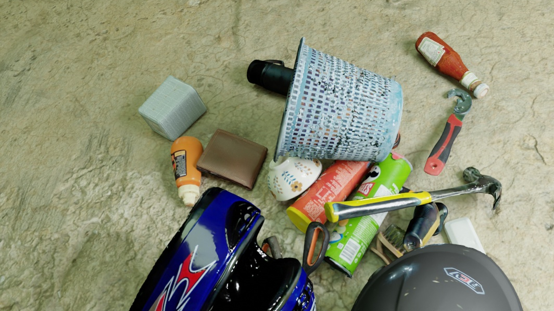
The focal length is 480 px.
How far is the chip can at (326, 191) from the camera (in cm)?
91.6
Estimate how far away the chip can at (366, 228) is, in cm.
86.3
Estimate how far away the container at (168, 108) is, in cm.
108.2
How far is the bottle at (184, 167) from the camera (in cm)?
98.6
